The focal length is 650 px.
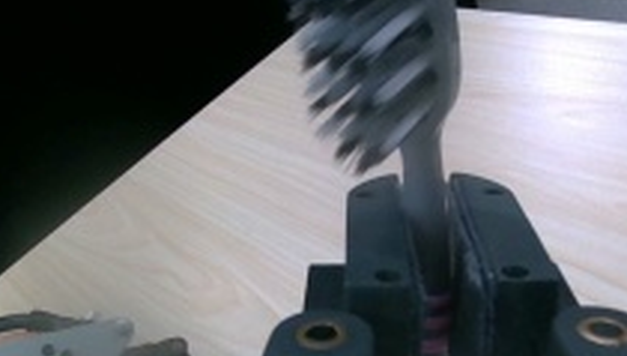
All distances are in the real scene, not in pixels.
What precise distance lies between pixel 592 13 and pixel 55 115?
1339 mm

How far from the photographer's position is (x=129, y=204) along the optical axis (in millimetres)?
570

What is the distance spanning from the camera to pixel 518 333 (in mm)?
76

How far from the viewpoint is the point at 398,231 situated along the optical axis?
8.7 cm

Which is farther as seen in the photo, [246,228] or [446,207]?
[246,228]

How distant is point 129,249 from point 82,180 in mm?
648

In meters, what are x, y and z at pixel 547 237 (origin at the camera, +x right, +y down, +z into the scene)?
(0.135, 0.034, 0.362)

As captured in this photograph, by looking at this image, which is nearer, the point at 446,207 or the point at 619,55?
the point at 446,207

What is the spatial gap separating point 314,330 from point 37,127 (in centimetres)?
107.3

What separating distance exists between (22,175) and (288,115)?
648 mm

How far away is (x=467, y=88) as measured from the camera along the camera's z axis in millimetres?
501

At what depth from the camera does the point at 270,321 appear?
401 mm

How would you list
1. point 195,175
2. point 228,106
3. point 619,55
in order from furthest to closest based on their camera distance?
point 228,106 → point 195,175 → point 619,55

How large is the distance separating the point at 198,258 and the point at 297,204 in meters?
0.081

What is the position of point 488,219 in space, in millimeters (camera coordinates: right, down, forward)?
(24, 6, 89)

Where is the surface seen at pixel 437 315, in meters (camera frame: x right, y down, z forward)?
(0.018, 0.020, 0.093)

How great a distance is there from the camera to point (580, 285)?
0.330 meters

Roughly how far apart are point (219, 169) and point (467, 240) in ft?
1.579

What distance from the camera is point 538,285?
0.075 metres

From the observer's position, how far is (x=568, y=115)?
43.2 cm

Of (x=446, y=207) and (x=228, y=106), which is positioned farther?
(x=228, y=106)

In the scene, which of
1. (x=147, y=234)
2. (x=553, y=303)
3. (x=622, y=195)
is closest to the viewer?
(x=553, y=303)

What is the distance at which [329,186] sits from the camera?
47.7 centimetres
